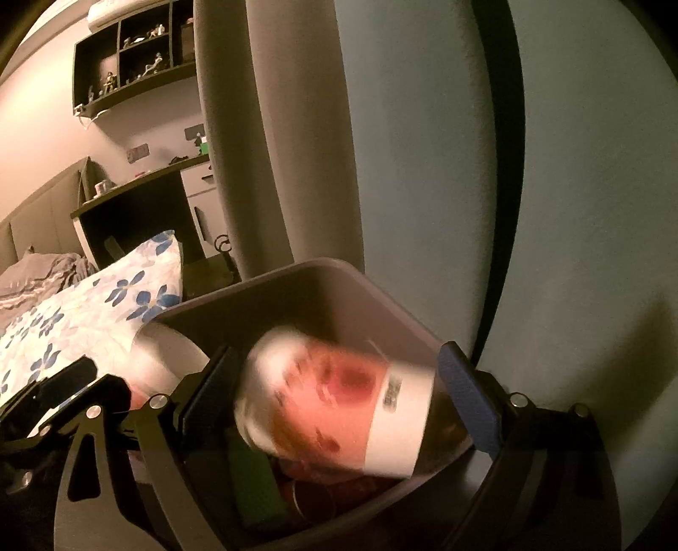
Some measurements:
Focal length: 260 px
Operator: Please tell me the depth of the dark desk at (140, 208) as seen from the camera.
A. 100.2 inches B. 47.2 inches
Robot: B
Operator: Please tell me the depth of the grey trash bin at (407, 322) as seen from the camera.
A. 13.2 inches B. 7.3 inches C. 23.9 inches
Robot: B
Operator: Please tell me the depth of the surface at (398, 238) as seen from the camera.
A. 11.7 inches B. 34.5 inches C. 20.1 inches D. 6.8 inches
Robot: D
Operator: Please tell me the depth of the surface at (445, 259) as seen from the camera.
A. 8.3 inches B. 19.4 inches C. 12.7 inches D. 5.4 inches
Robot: D
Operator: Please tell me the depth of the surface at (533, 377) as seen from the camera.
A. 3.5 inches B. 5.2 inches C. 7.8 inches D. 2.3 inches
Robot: A
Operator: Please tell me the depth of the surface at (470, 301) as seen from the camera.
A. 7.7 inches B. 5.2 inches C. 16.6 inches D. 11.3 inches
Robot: B
